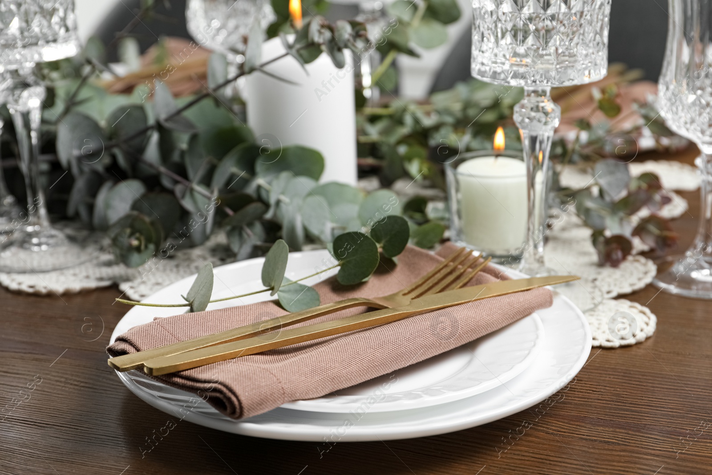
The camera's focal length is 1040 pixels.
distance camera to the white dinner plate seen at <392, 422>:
49.9 cm
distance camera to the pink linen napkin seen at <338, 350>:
52.7 cm
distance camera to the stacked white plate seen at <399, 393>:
52.1 cm
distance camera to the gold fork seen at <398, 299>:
60.0 cm
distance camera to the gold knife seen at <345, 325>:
54.7 cm
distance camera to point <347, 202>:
76.1 cm
